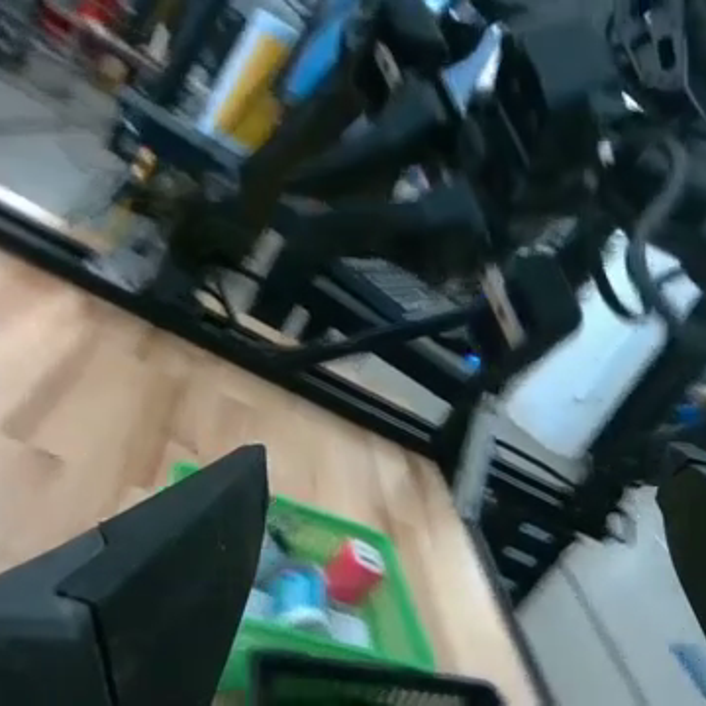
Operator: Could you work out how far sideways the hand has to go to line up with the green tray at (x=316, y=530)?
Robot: Probably 6.9 cm to the left.
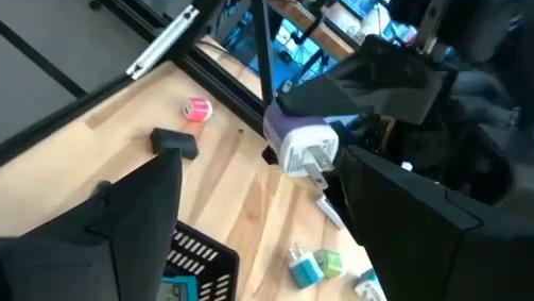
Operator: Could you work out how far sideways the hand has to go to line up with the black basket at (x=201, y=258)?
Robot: Probably 4.6 cm to the left.
